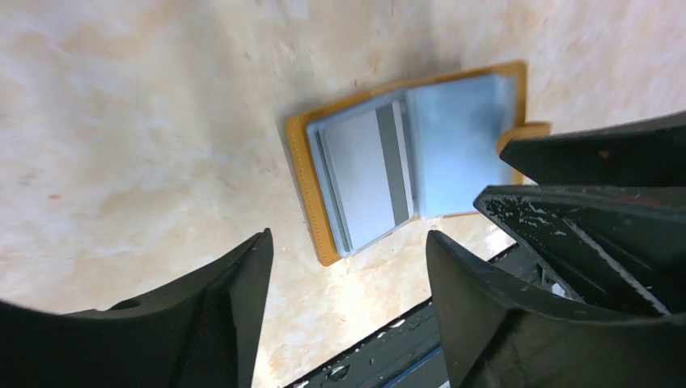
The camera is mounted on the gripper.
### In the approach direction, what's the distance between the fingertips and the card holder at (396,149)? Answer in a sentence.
I'd say 8.6 centimetres.

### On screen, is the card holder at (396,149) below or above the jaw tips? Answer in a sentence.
In the image, the card holder at (396,149) is above the jaw tips.

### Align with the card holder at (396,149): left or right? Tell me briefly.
Right!

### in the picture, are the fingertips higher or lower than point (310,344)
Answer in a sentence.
In the picture, the fingertips appear higher than point (310,344).

